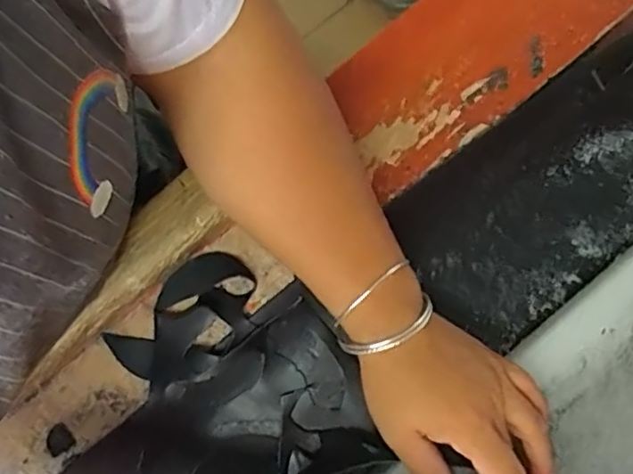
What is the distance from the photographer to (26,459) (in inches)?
16.56

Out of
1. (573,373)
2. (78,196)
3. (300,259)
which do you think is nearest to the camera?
(78,196)

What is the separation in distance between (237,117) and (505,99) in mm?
224

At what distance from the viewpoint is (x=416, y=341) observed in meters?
0.381

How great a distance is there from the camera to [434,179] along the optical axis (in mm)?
453

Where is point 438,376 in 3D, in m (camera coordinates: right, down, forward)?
(0.073, 0.084, 0.370)

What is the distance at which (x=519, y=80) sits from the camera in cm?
46.2

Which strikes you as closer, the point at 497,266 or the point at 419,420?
the point at 419,420

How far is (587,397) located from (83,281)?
325 mm

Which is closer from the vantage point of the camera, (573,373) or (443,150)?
(573,373)

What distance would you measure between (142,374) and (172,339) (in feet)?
0.109

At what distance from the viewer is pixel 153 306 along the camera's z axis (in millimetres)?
435

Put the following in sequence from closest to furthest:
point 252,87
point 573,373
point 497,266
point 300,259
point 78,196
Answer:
point 78,196
point 252,87
point 300,259
point 573,373
point 497,266

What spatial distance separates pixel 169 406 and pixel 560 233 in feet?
1.023

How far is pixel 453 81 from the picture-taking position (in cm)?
45.8

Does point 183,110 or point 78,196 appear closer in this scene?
point 78,196

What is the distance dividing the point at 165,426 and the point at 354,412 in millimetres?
134

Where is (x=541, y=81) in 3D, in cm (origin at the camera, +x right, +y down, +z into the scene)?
(16.9, -11.7, 46.0)

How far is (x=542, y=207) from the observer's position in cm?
46.3

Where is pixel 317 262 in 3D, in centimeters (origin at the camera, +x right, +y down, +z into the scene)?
(0.1, 1.5, 36.5)

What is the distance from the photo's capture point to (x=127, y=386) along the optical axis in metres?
0.428

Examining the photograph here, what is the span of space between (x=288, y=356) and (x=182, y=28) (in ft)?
0.794

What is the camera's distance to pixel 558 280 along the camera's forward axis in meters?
0.455
